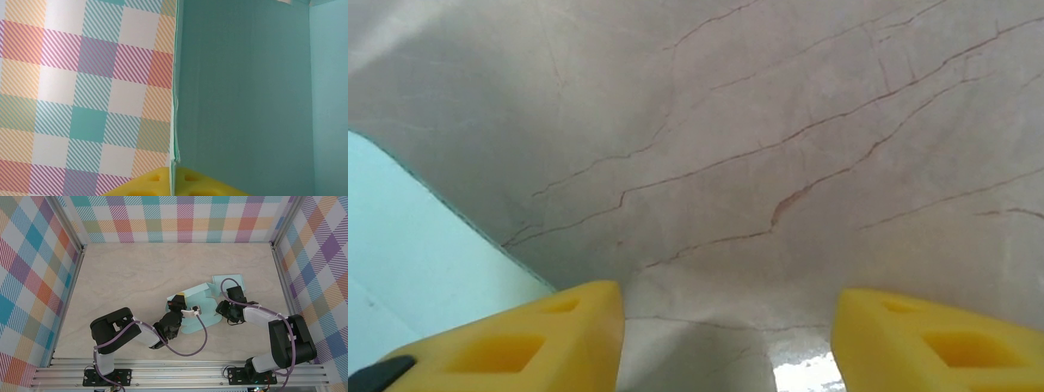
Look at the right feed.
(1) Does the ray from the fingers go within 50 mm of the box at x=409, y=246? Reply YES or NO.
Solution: NO
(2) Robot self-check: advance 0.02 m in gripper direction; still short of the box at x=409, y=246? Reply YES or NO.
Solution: YES
